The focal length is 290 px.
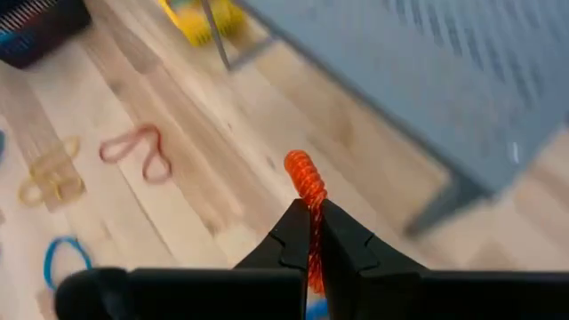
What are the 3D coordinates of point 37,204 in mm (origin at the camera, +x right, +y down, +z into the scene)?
(-292, 52, 338)

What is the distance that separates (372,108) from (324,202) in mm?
117

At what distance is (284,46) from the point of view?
1.372 ft

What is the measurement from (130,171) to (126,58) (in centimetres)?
18.8

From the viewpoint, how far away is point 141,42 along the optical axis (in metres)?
0.44

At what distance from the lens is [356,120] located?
36.2 cm

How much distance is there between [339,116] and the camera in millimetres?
366

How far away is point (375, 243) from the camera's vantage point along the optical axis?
0.07 metres

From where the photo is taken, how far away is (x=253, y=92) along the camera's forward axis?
1.274 ft

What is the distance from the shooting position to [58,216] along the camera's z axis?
0.33m

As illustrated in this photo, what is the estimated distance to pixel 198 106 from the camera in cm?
38.4

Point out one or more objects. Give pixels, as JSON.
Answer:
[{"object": "orange-red rubber band", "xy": [304, 179]}]

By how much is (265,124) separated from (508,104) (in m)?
0.25

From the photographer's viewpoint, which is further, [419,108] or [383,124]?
[383,124]

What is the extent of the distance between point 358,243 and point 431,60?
17.9 cm

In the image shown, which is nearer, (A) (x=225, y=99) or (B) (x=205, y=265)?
(B) (x=205, y=265)

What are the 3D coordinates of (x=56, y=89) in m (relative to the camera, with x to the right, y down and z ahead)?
(-0.328, -0.102, 0.409)

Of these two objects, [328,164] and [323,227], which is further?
[328,164]
